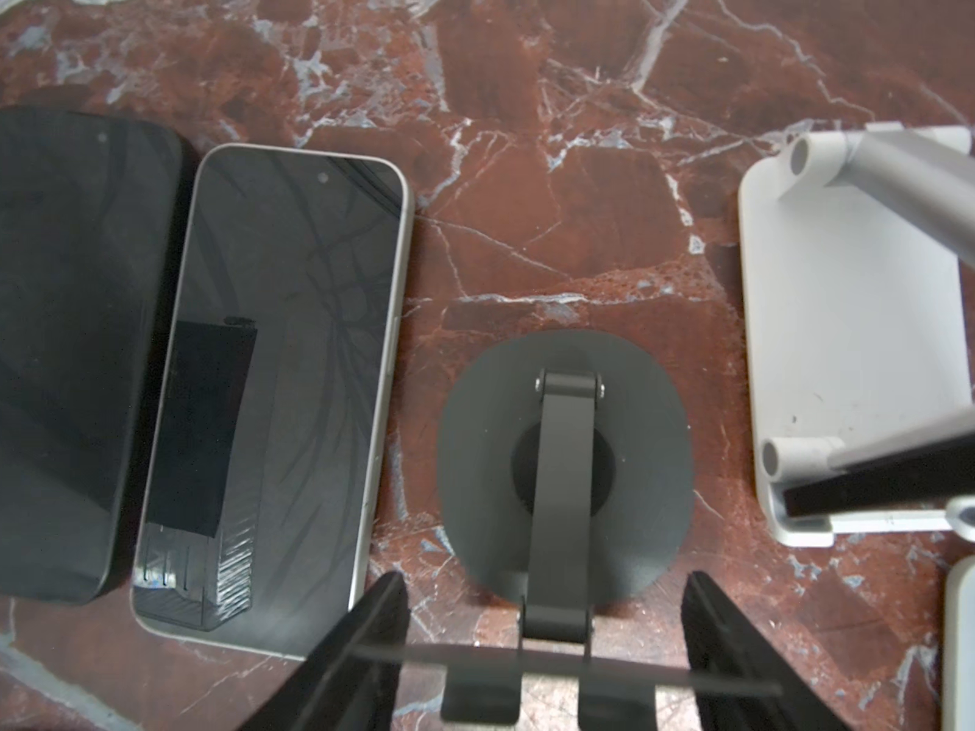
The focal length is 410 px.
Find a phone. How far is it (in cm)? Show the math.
Position in the image: (265, 463)
Opposite edges: (163, 380), (386, 415)
Size in pixels = √((386 - 163)² + (415 - 380)²) = 226 px
Physical size ≈ 7.2 cm
Depth = focal length · physical size / size in pixels = 410 · 7.2 / 226 = 13.1 cm
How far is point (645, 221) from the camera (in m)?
0.14
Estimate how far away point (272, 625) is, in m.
0.12
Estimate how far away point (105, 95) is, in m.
0.15
